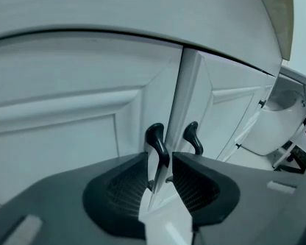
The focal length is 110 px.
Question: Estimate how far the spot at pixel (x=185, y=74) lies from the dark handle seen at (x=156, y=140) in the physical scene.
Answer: 2.4 inches.

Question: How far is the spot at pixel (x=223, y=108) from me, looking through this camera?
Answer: 5.1 inches.

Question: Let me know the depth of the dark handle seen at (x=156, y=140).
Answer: 3.9 inches.

